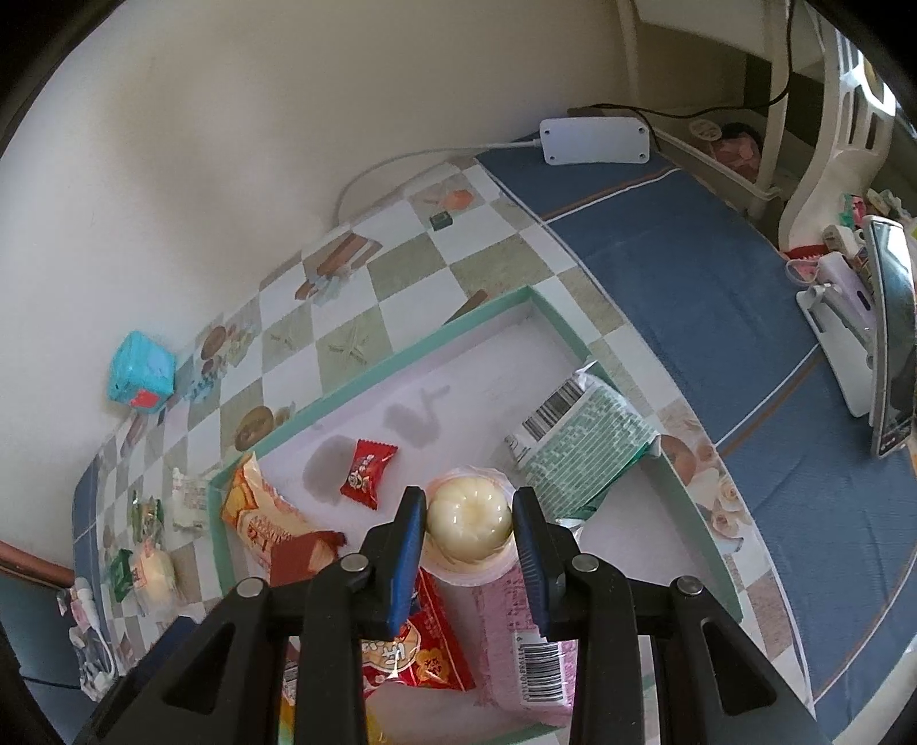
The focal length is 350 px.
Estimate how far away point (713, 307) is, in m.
0.202
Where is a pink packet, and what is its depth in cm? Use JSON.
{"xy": [526, 671], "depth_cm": 11.9}
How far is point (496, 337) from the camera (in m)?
0.235
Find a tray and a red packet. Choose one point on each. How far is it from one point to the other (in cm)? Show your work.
Tray: at (447, 399), depth ≈ 22.8 cm
Red packet: at (371, 459), depth ≈ 21.3 cm
Difference across the image ≈ 6.0 cm
Depth difference = 22.8 − 21.3 = 1.5 cm
Distance = √(difference across the image² + depth difference²) = √(6.0² + 1.5²) = 6.2 cm
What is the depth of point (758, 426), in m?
0.164
